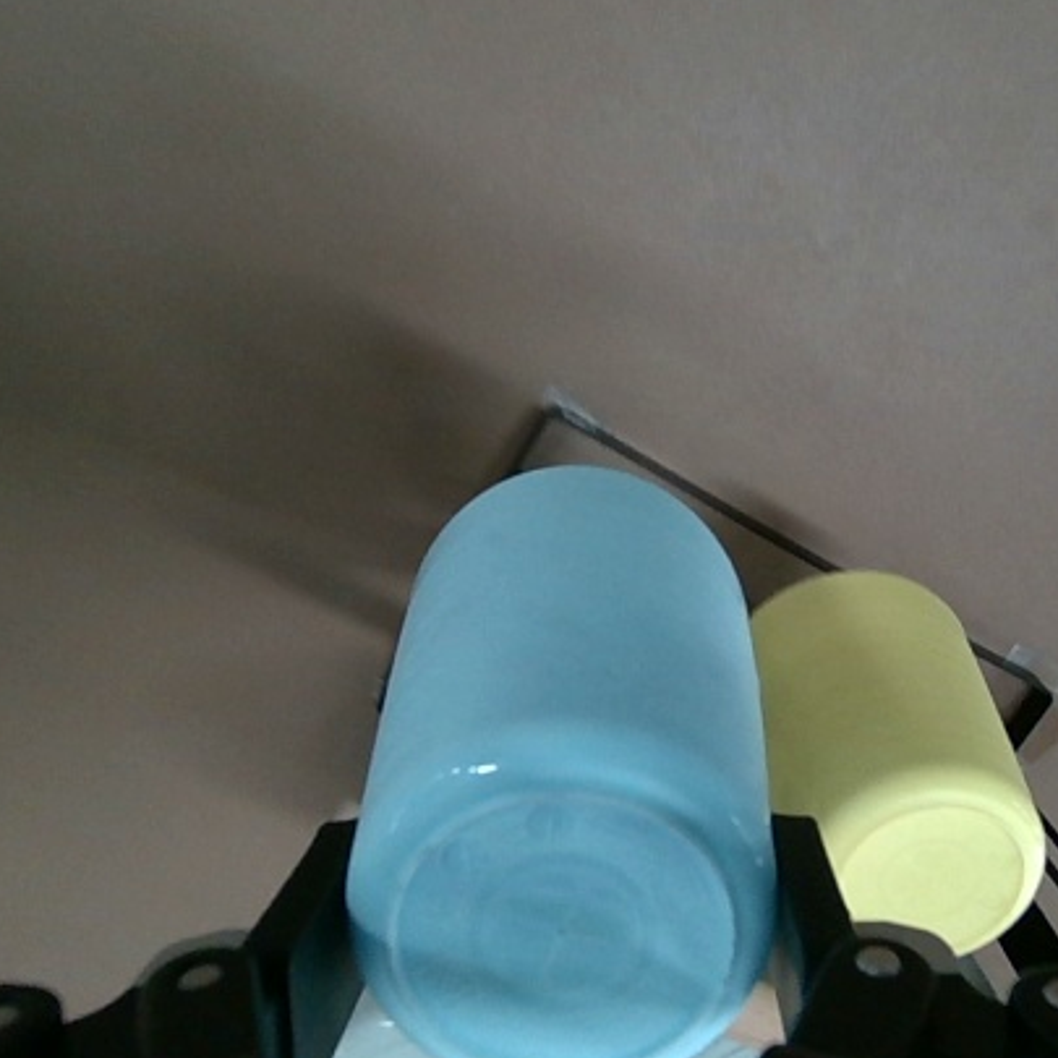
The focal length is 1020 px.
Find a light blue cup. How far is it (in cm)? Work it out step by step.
Position in the image: (560, 873)
Edge pixels: (369, 781), (764, 781)
Size in the image = 764 - 369 = 395 px
True size ≈ 5.5 cm
Distance from the camera = focal length · true size / size in the image = 1020 · 5.5 / 395 = 14.2 cm
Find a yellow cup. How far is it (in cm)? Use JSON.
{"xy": [884, 730], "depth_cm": 26.1}
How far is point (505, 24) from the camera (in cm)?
31.4
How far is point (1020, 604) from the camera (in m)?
0.395
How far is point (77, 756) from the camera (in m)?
0.377
